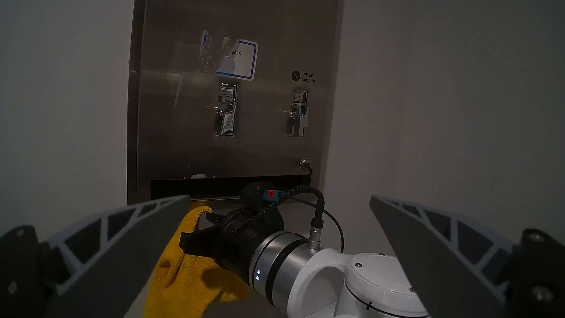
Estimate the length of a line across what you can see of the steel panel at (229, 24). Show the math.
Physical size ~ 32.1 cm
Edge pixels: (133, 19), (339, 31)
Apparent size = sqrt((339 - 133)**2 + (31 - 19)**2) = 206 px
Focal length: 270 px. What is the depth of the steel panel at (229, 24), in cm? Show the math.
Depth = focal length * physical size / apparent size = 270 * 32.1 / 206 = 42.1 cm
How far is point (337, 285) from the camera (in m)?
0.22
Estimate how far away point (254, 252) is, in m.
0.27
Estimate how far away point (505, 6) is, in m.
0.45
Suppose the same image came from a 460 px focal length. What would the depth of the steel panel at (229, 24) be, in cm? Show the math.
Depth = focal length * physical size / apparent size = 460 * 32.1 / 206 = 71.7 cm
